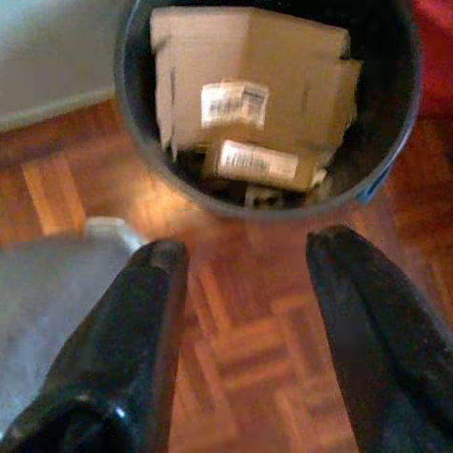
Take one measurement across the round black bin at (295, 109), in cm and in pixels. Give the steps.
Physical span ≈ 28.0 cm
Endpoints: (122, 109), (417, 109)
Span in pixels = 417 - 122 = 295 px
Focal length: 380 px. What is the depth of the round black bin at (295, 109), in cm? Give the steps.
Distance = focal length · physical span / span in pixels = 380 · 28.0 / 295 = 36.1 cm
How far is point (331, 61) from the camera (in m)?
0.410
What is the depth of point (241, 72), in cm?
46.4
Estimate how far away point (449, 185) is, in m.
0.660
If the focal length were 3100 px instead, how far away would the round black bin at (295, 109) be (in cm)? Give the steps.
Distance = focal length · physical span / span in pixels = 3100 · 28.0 / 295 = 294.2 cm
